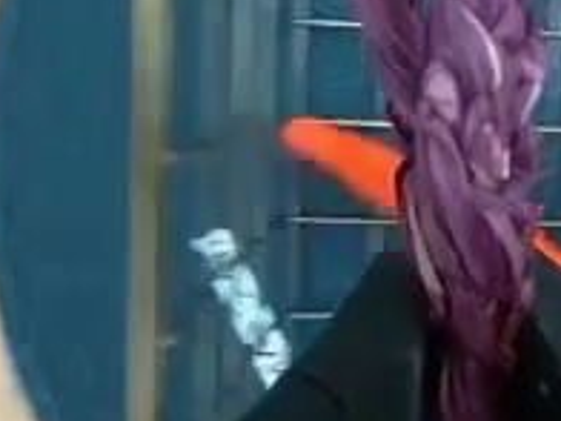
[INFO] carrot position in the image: <353, 156>
